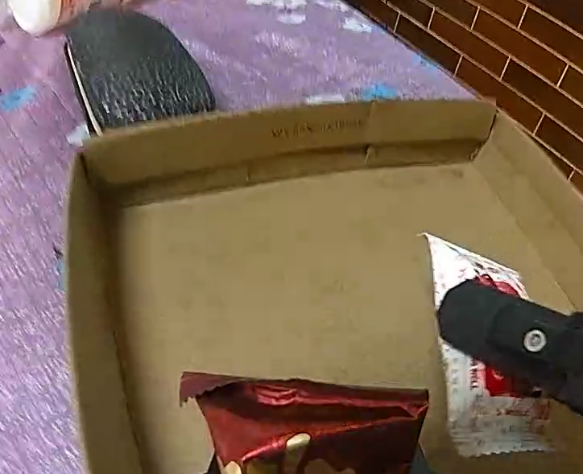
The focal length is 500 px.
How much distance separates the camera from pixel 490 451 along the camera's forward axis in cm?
14.8

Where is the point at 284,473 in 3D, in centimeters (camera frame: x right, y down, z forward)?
(-0.2, 4.2, 8.1)

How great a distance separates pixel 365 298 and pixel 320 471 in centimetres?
11.3

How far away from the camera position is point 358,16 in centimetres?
37.7

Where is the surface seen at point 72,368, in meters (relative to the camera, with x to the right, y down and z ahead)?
(-0.058, 0.033, 0.118)

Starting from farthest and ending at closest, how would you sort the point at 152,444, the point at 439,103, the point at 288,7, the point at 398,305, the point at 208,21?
the point at 288,7 → the point at 208,21 → the point at 439,103 → the point at 398,305 → the point at 152,444

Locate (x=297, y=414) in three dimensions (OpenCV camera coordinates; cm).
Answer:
(0.1, 3.2, 8.7)

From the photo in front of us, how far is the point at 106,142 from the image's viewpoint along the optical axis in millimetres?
180

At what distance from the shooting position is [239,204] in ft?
0.707

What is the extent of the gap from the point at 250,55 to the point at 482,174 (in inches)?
6.47

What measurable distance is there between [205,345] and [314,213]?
0.262 ft

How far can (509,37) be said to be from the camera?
76.3 centimetres

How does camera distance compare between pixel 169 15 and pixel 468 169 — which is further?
pixel 169 15

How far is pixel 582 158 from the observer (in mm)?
732

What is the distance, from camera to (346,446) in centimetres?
8.2

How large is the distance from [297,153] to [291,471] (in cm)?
16.0

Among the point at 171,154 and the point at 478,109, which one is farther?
the point at 478,109

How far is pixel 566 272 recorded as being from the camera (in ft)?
0.680

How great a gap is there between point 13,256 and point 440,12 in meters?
0.920

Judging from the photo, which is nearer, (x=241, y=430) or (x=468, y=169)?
(x=241, y=430)

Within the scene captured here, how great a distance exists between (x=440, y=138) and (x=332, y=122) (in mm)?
63

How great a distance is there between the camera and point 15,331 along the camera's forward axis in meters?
0.163

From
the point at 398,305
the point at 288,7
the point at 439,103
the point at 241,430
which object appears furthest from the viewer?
the point at 288,7
